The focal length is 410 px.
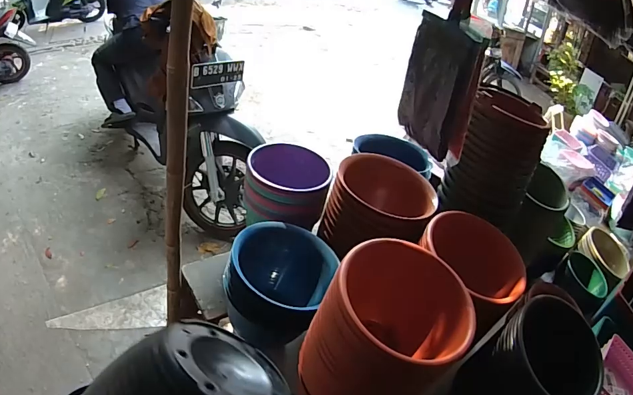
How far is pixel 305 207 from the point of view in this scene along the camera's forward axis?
127.1cm

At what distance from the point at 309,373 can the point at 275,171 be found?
1.996ft

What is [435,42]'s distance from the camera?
782mm

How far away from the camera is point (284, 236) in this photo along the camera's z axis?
1089 mm

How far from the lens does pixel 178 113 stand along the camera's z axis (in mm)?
872

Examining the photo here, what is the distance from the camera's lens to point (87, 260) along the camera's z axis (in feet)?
5.754

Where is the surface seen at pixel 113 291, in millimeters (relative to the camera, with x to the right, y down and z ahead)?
(-910, 426, 1663)

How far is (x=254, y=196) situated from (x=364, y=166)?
33.8cm

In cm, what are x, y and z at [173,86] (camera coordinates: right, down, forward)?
(-29.9, -24.6, 83.2)

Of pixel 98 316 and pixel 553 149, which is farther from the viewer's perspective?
pixel 553 149

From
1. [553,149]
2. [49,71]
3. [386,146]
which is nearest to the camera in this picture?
[386,146]

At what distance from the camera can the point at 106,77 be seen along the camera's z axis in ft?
7.012

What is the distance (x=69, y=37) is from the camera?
4268 millimetres

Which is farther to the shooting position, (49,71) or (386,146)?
(49,71)

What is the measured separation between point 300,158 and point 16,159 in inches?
83.23

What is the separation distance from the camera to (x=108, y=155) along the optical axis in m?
2.438

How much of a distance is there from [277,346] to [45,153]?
215.8 cm

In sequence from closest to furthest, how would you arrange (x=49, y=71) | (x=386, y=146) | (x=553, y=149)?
(x=386, y=146) → (x=553, y=149) → (x=49, y=71)

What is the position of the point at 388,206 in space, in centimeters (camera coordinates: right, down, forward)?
(21.0, 2.2, 117.5)

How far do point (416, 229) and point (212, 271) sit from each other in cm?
66.0

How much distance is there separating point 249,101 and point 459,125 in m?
2.892

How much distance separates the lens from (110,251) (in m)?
1.826
